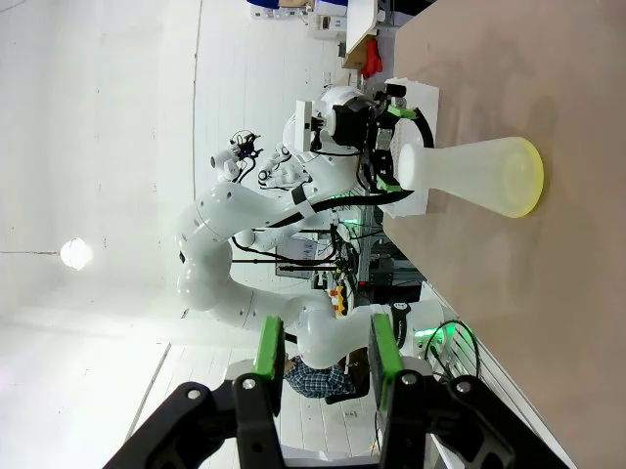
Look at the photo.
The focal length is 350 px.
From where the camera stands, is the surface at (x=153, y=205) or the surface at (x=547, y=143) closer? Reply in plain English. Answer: Looks like the surface at (x=547, y=143).
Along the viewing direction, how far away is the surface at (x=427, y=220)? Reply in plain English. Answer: Close to 72.0 centimetres.
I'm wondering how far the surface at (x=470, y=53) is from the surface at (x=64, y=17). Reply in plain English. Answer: Around 566.0 centimetres.
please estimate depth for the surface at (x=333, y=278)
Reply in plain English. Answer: The surface at (x=333, y=278) sits about 257.7 centimetres away.
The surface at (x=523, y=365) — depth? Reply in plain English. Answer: Roughly 38.2 centimetres from the viewpoint.
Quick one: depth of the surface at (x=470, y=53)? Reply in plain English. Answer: Roughly 49.8 centimetres.
